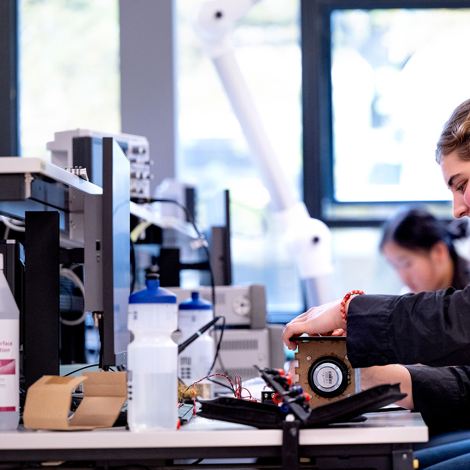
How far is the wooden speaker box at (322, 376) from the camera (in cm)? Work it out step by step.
Edge pixels: (315, 336), (315, 407)
True span ~ 11.7 cm
Apparent span = 407 - 336 = 71 px
Focal length ~ 1530 px
Distance from the camera = focal length * true span / apparent span = 1530 * 11.7 / 71 = 252.1 cm
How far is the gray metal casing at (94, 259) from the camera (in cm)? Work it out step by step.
Edge pixels: (93, 194), (93, 311)
True span ~ 19.9 cm
Apparent span = 311 - 194 = 117 px
Distance from the camera = focal length * true span / apparent span = 1530 * 19.9 / 117 = 260.2 cm
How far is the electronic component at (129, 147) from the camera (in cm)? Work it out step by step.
Edge pixels: (47, 148), (149, 161)
True span ~ 21.4 cm
Apparent span = sqrt((149 - 47)**2 + (161 - 148)**2) = 103 px
Distance from the camera = focal length * true span / apparent span = 1530 * 21.4 / 103 = 317.9 cm
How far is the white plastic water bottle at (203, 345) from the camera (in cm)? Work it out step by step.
Edge pixels: (196, 292), (196, 380)
True span ~ 18.5 cm
Apparent span = 380 - 292 = 88 px
Distance from the camera = focal length * true span / apparent span = 1530 * 18.5 / 88 = 321.6 cm
